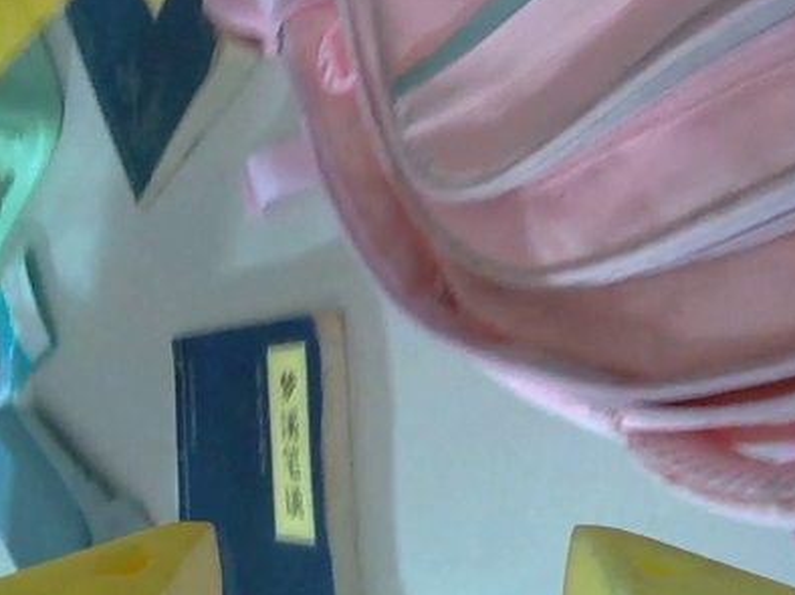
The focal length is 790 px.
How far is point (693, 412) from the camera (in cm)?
20.2
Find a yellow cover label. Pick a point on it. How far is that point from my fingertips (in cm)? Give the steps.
Where the fingertips would meet: at (392, 562), depth ~ 9.4 cm
Yellow cover label: at (289, 368), depth ~ 38.5 cm
Forward = object depth - fingertip depth = 38.5 - 9.4 = 29.1 cm
Right of the fingertips ~ -4.5 cm
Down from the fingertips ~ 1.1 cm
Total distance = sqrt(forward**2 + right**2 + down**2) = sqrt(29.1**2 + (-4.5)**2 + 1.1**2) = 29.5 cm
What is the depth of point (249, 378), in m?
0.409
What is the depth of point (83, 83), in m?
0.564
